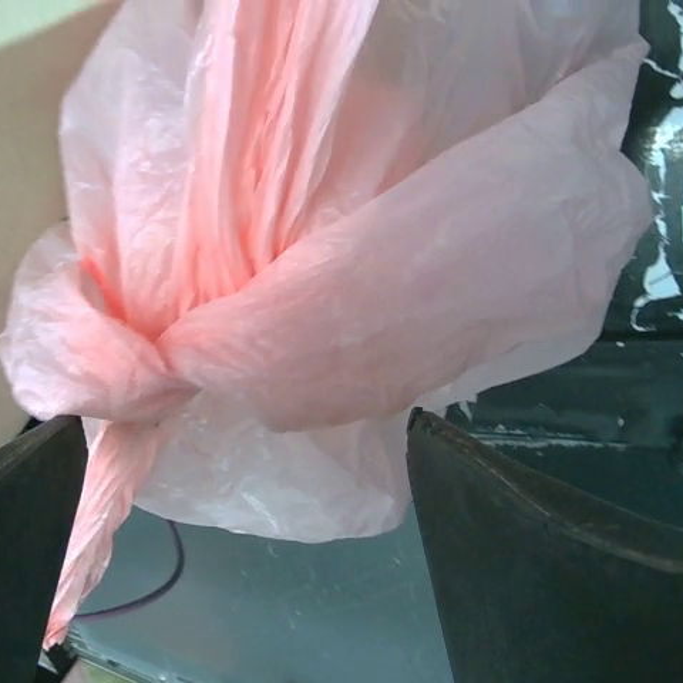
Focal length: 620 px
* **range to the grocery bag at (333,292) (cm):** 14.0
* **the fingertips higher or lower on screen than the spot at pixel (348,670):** higher
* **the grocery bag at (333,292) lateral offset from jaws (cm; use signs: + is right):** 2.0
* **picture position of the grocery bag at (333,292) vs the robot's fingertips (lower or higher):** higher
